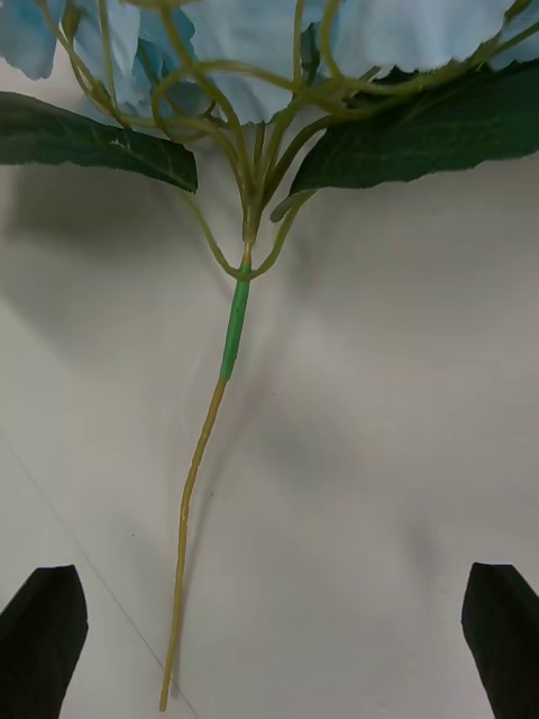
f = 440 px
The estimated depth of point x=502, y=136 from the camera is 2.8 inches.
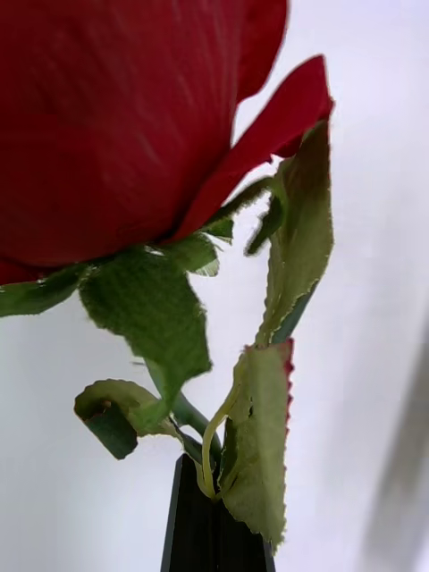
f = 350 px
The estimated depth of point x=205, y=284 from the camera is 8.6 inches.
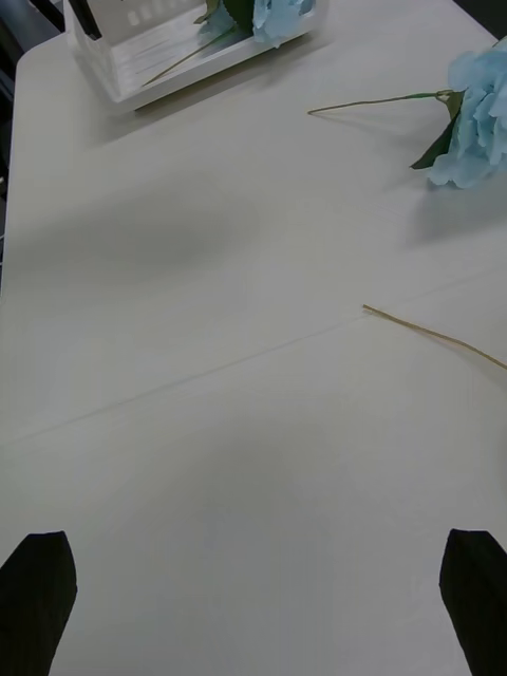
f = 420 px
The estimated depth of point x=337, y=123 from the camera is 20.8 inches.
